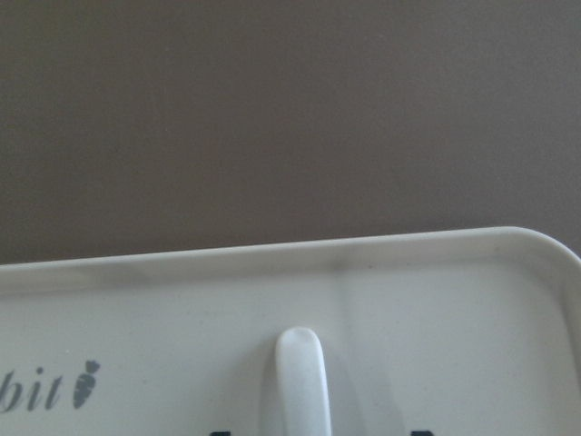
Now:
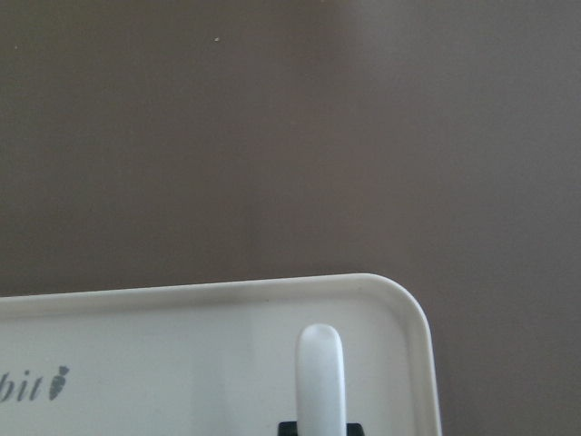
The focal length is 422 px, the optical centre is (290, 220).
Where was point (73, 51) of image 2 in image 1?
out of view
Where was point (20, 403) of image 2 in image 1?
[32, 414]
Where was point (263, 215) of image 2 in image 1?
[356, 155]
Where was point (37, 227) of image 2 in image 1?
[49, 172]
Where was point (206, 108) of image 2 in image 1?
[271, 17]
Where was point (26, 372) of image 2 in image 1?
[39, 370]
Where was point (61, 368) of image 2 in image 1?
[88, 363]
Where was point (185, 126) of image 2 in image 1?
[244, 40]
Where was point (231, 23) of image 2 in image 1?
out of view
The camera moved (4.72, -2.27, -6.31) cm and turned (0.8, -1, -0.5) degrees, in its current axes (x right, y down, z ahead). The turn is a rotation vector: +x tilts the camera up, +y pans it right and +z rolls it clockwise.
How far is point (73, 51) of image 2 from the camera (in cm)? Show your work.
In image 1: out of view, so can't triangulate
Depth ≈ 27.2 cm
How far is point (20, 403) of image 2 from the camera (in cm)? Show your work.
In image 1: (32, 414)
Lens distortion: small
With the camera's turn undone = (32, 414) rotated by (-0.8, 1, 0.5) degrees = (39, 417)
Shift in x = 39 - 20 = 19 px
Pixels from centre = 39 - 290 = -251 px
Depth = (focal length · move right - pixels from centre · move ahead) / shift = (422 · 4.72 - (-251) · (-6.31)) / 19 = (1991.84 - 1583.81) / 19 = 408.03 / 19 = 21.5 cm
